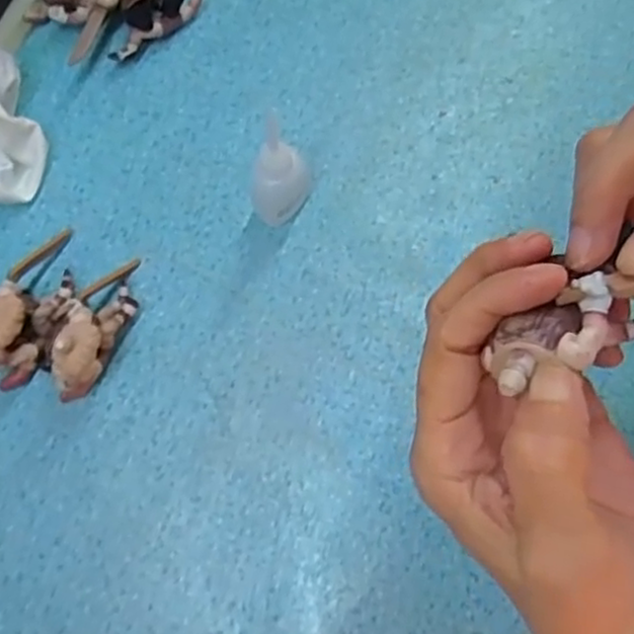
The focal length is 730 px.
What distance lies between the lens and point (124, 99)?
0.419 m

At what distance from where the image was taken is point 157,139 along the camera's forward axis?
41.5cm

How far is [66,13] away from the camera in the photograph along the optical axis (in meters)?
0.411

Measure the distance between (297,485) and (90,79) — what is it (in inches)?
10.28

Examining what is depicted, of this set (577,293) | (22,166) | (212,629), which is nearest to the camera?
(577,293)

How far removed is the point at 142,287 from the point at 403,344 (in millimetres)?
143

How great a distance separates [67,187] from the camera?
1.335ft

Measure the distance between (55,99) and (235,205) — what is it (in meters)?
0.127

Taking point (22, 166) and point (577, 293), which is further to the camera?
point (22, 166)

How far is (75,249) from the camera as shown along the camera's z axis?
40.0cm

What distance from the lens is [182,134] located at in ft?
1.363

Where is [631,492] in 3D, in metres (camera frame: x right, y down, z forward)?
(0.094, 0.051, 0.221)

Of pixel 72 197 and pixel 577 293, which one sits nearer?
pixel 577 293

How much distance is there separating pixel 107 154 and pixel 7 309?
112 millimetres

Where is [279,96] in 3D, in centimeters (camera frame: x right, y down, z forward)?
(-2.3, -13.1, 42.0)

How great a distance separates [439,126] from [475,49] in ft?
0.189

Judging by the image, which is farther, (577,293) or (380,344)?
(380,344)

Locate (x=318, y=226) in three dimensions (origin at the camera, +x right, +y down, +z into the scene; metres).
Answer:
(0.001, -0.051, 0.403)

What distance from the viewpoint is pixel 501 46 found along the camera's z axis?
426mm

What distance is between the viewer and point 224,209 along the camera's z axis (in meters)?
0.404

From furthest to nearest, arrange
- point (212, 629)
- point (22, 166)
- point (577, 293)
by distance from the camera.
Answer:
1. point (22, 166)
2. point (212, 629)
3. point (577, 293)

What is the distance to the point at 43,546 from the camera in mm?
371

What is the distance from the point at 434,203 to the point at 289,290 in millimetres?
97
